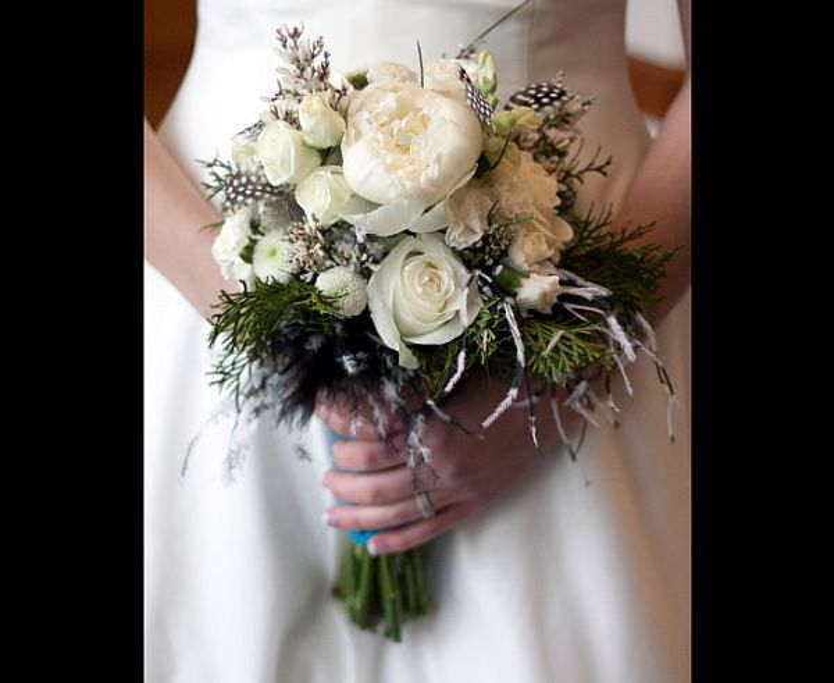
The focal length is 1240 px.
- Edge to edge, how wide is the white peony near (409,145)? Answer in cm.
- 9.5 centimeters
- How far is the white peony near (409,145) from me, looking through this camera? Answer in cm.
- 85.6 centimeters
